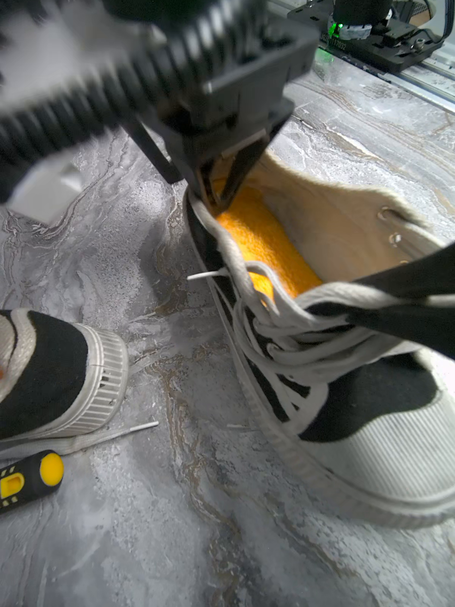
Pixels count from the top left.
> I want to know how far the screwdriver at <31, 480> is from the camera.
Approx. 5.8 in.
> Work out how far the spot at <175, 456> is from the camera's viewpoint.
Approx. 6.7 in.
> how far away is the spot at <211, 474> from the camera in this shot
Approx. 6.4 in.
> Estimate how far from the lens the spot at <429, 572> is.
Approx. 5.5 in.
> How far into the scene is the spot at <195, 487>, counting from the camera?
Approx. 6.4 in.
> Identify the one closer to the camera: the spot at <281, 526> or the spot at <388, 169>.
The spot at <281, 526>.
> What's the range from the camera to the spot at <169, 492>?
Approx. 6.3 in.
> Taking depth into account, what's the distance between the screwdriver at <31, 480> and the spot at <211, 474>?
Approx. 4.0 in.
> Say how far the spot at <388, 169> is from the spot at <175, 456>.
Approx. 11.8 in.
